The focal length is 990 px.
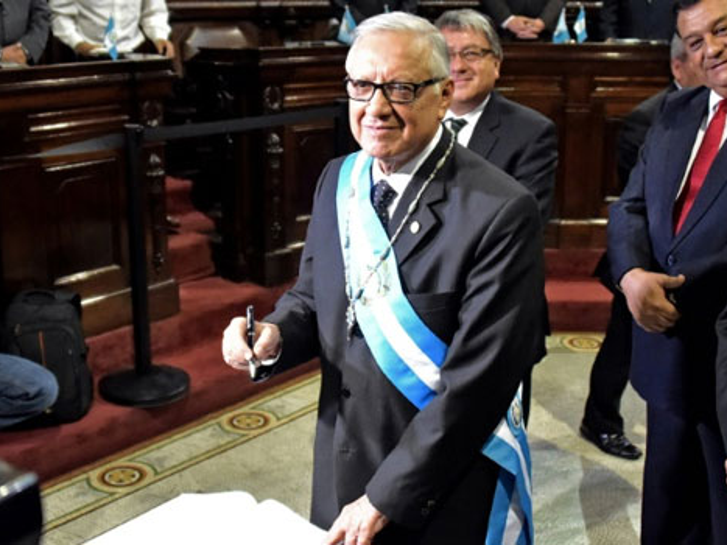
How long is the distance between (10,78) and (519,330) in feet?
7.89

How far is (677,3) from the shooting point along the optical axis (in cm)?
235

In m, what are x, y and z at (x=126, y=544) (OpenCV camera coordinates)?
(-0.32, 0.36, 1.32)

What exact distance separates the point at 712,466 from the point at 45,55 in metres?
4.12

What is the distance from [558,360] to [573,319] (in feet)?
1.26

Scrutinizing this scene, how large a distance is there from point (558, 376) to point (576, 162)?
131cm

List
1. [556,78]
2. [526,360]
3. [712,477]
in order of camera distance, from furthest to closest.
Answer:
1. [556,78]
2. [712,477]
3. [526,360]

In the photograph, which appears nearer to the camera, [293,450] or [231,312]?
[293,450]

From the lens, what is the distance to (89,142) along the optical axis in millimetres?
3292

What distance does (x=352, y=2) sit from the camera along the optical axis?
5.16 m

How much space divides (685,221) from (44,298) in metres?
2.11

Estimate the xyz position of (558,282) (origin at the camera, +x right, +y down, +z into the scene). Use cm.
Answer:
(96, 5, 488)

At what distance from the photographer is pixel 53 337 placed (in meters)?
3.25

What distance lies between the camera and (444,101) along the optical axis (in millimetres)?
1697

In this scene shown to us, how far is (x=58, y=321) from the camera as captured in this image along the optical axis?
10.7 ft

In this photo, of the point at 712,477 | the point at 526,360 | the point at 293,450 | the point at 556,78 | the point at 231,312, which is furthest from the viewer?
the point at 556,78

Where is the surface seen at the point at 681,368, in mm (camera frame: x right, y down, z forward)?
(745, 224, 2315)

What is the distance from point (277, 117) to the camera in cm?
374

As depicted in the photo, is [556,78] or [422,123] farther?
[556,78]

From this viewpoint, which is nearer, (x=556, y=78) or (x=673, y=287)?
(x=673, y=287)

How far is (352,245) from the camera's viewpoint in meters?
1.68

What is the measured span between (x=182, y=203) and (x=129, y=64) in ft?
4.51

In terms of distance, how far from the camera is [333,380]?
68.7 inches
